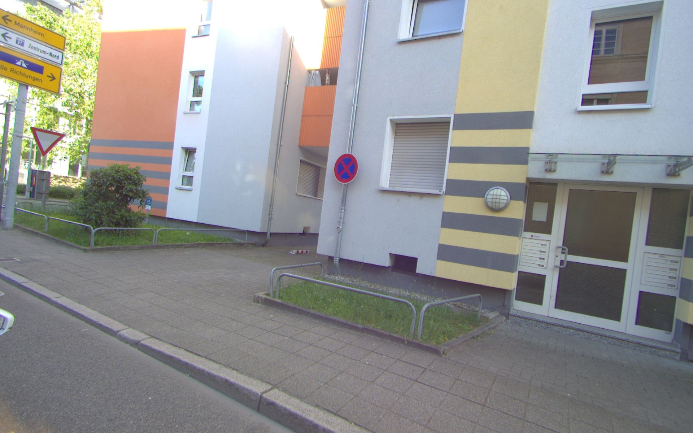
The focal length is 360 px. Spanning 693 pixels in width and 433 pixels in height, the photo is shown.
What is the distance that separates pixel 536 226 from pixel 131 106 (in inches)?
624

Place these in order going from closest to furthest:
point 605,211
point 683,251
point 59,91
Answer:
point 683,251
point 605,211
point 59,91

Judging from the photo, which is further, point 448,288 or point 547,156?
point 448,288

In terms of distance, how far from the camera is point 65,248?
8129mm

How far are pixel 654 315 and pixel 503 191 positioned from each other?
107 inches

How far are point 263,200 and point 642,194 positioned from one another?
9749mm

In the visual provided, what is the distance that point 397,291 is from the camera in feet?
21.9

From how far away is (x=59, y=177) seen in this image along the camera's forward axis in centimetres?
3757

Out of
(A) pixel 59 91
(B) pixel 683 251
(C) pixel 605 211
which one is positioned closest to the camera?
(B) pixel 683 251

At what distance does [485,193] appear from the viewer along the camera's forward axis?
593 centimetres

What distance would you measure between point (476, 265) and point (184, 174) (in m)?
11.7

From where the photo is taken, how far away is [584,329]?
5.41m

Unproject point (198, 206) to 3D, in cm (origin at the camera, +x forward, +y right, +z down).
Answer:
(1310, -550, -71)

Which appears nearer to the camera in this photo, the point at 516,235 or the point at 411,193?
the point at 516,235

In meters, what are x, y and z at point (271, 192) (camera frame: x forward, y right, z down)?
(12.11, -2.61, -1.09)

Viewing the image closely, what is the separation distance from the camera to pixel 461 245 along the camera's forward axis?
6138 mm

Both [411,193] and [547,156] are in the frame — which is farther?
[411,193]

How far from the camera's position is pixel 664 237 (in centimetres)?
516

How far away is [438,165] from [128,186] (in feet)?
25.3

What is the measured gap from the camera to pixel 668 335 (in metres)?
5.06

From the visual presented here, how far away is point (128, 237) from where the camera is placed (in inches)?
372

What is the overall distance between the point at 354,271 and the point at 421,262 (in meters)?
1.50

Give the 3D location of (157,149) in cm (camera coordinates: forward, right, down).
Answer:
(1411, -753, -291)
